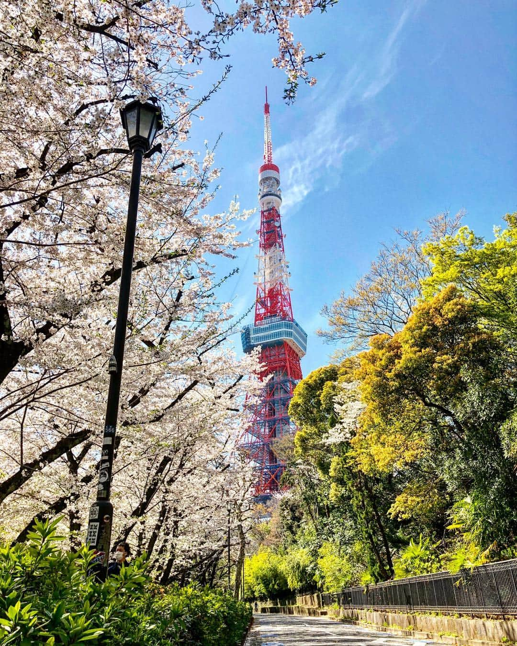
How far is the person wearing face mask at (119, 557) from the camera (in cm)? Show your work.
Opposite edges: (126, 542), (109, 576)
Real size ≈ 41.9 cm
Size in the image = √((126 − 109)² + (576 − 542)²) = 38 px
Focal length ≈ 420 px
Distance = focal length × real size ÷ size in the image = 420 × 41.9 ÷ 38 = 463.1 cm
